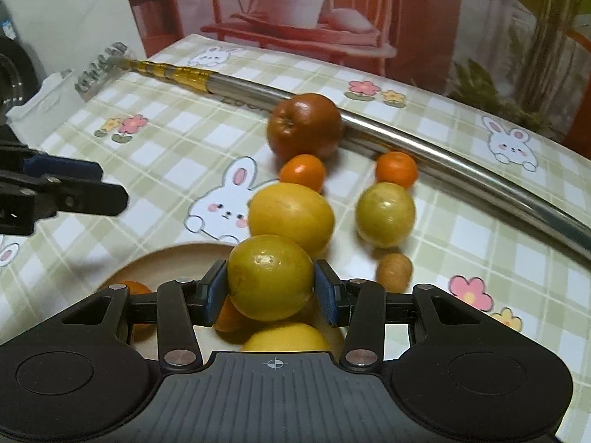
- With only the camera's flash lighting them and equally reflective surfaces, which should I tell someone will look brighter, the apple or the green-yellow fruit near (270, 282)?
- the green-yellow fruit
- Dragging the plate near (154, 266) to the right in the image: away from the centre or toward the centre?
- toward the centre
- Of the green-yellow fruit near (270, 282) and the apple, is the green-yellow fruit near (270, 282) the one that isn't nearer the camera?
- no
